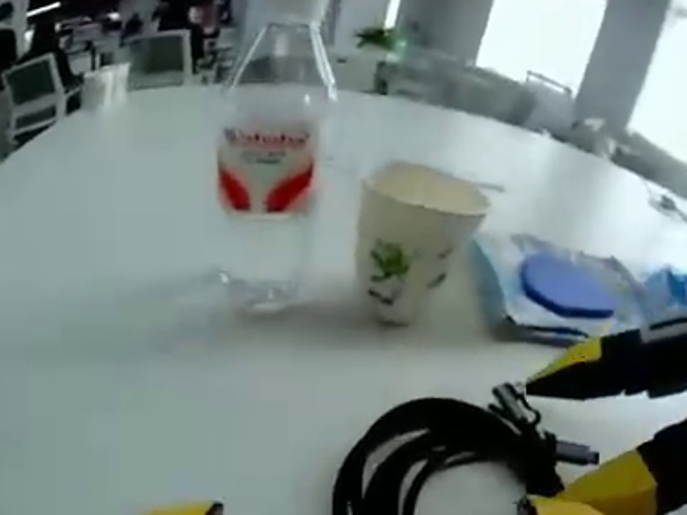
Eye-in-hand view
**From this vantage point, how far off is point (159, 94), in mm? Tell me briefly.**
Point (159, 94) appears at a camera distance of 776 mm.

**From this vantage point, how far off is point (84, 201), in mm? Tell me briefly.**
Point (84, 201) appears at a camera distance of 316 mm.

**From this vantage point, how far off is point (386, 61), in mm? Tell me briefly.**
Point (386, 61) appears at a camera distance of 2912 mm.

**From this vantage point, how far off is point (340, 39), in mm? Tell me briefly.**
Point (340, 39) appears at a camera distance of 4764 mm.

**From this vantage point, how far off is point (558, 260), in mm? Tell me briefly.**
Point (558, 260) appears at a camera distance of 316 mm.

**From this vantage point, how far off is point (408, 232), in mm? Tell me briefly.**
Point (408, 232) appears at a camera distance of 190 mm.

